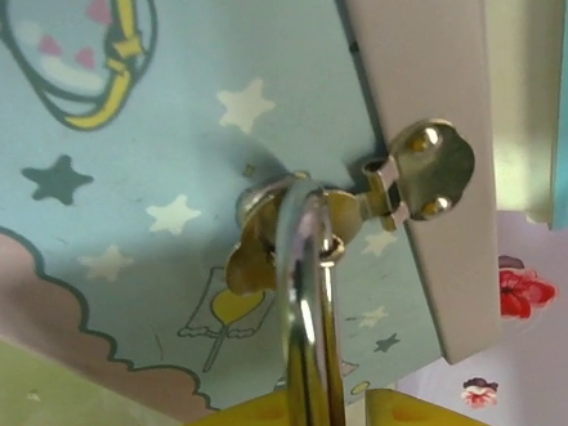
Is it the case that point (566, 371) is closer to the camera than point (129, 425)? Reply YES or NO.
NO
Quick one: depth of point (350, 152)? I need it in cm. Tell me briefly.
That's 6.5 cm.
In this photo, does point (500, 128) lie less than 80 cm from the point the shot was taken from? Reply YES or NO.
YES
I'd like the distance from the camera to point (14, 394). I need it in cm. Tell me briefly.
About 14.5 cm.
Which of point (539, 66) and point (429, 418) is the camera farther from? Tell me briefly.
The farther one is point (539, 66).
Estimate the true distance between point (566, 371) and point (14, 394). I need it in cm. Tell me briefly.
About 63.3 cm, straight-line.
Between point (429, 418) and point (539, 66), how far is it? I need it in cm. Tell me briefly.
Best guess: 28.1 cm.
